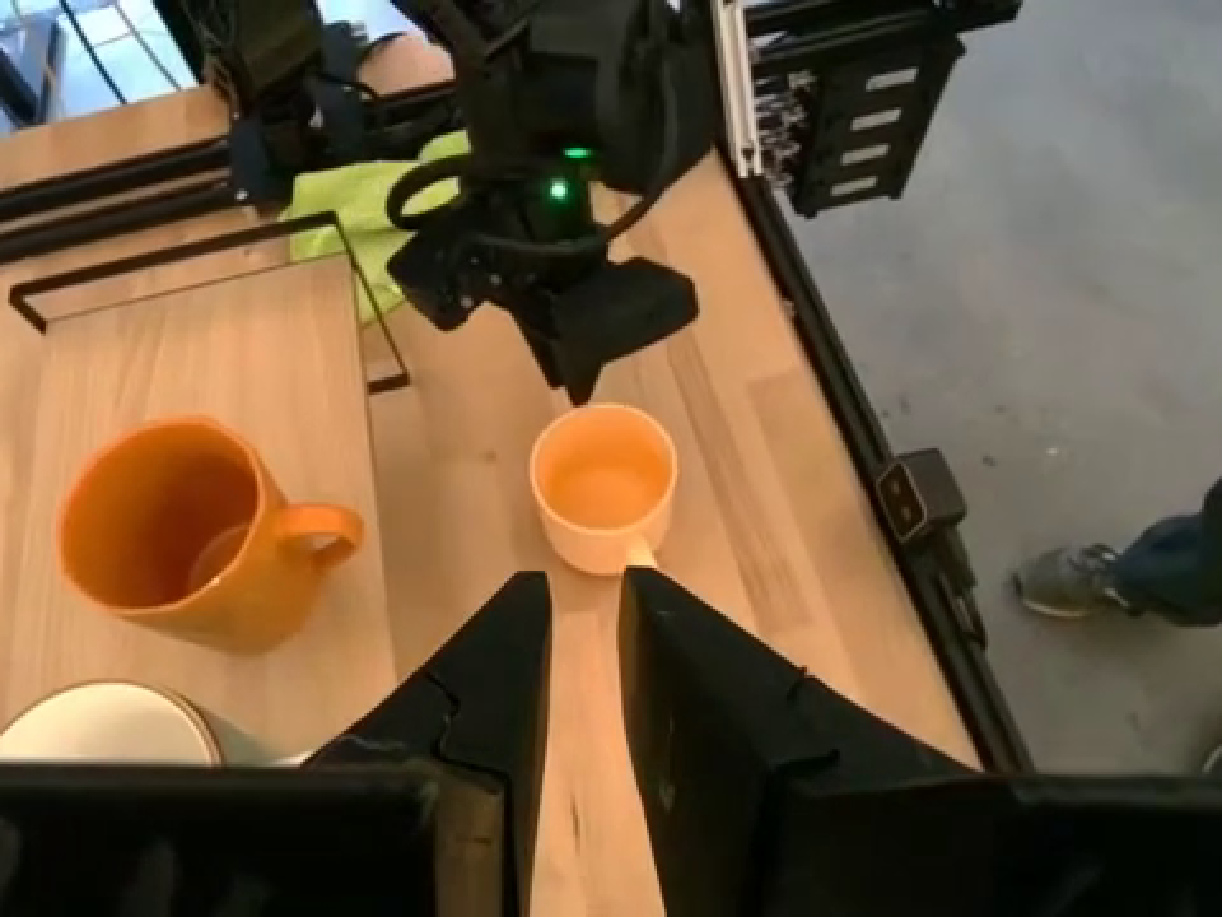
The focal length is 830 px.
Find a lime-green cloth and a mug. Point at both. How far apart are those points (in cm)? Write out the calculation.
Lime-green cloth: pixel (347, 189), depth ≈ 70.7 cm
Mug: pixel (189, 551), depth ≈ 40.8 cm
Offset across the image ≈ 28.1 cm
Depth offset = 70.7 - 40.8 = 29.9 cm
Distance = √(offset across the image² + depth offset²) = √(28.1² + 29.9²) = 41.0 cm
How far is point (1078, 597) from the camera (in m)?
1.31
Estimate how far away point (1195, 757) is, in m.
1.20
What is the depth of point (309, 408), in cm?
45.6
